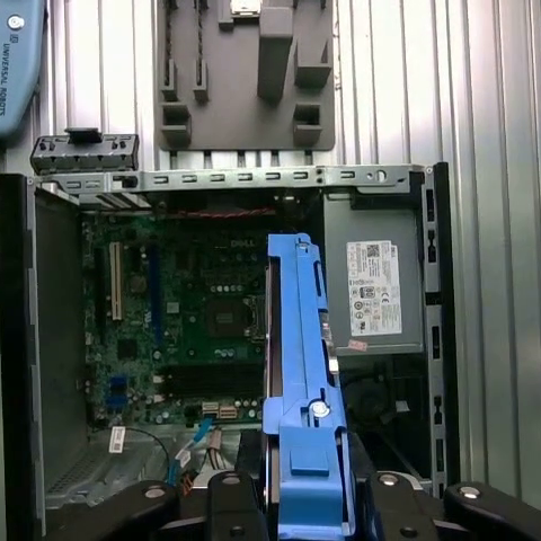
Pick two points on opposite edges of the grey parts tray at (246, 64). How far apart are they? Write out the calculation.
Actual size ≈ 19.4 cm
Opposite edges: (159, 74), (331, 74)
Size in the image = 331 − 159 = 172 px
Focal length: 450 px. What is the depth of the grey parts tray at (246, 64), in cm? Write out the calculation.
Distance from the camera = focal length × actual size ÷ size in the image = 450 × 19.4 ÷ 172 = 50.8 cm
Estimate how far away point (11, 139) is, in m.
0.52
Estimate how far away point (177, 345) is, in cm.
50.2
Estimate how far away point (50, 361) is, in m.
0.39
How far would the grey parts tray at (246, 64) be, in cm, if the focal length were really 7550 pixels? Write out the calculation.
Distance from the camera = focal length × actual size ÷ size in the image = 7550 × 19.4 ÷ 172 = 851.6 cm
